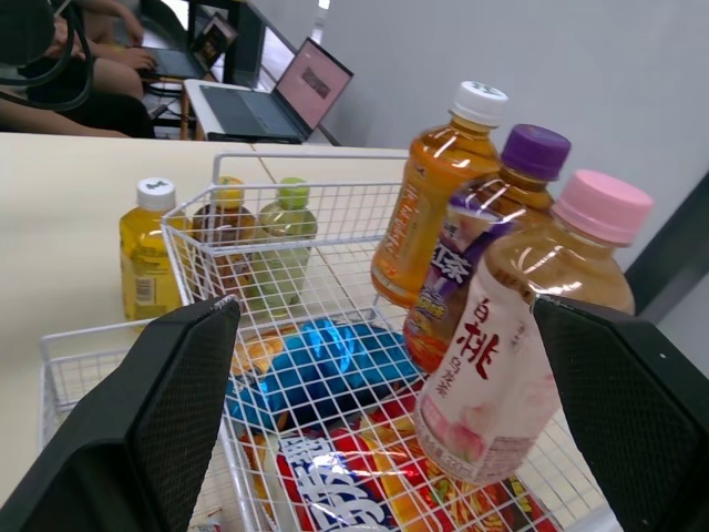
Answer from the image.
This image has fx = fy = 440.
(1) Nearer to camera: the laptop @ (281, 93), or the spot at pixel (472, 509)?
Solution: The spot at pixel (472, 509), by the look of it.
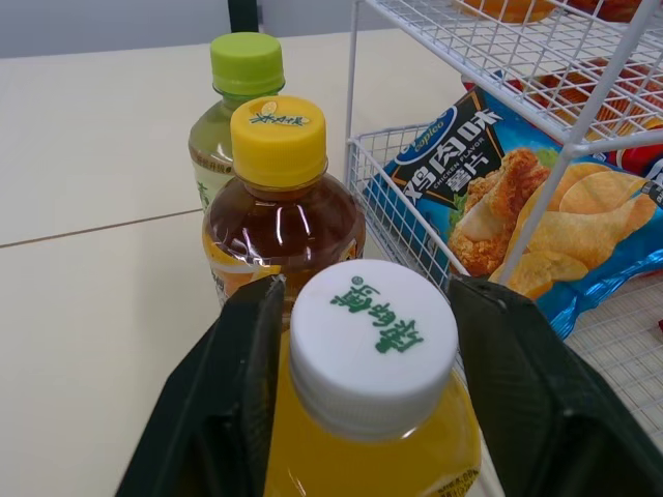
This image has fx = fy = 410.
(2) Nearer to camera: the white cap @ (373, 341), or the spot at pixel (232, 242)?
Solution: The white cap @ (373, 341), by the look of it.
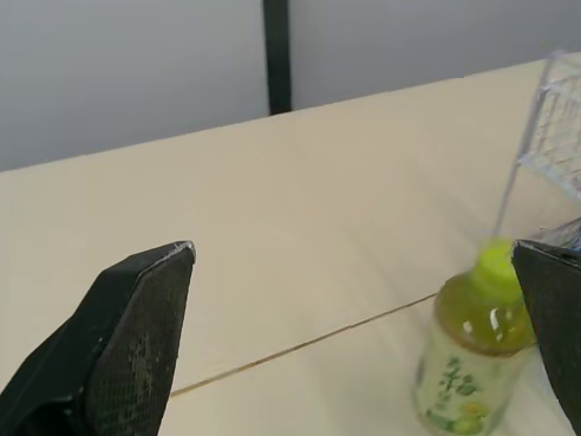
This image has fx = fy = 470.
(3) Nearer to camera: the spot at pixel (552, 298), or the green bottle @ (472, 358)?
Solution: The spot at pixel (552, 298), by the look of it.
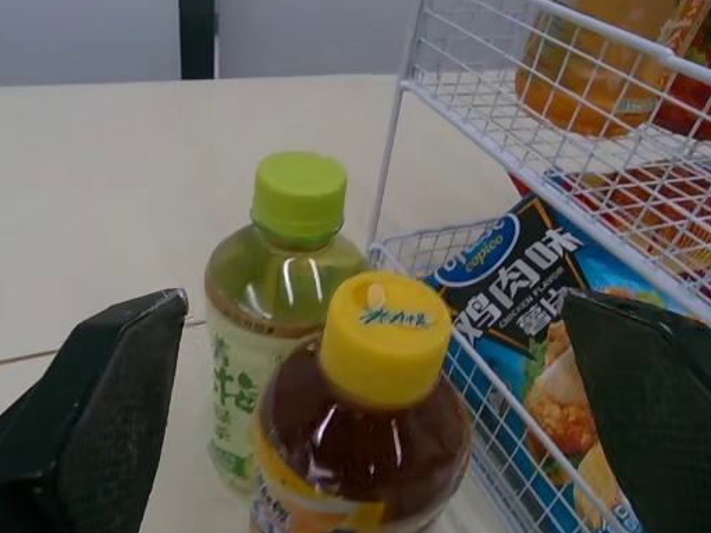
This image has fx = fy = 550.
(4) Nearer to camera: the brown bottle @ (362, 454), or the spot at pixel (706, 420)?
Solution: The spot at pixel (706, 420), by the look of it.
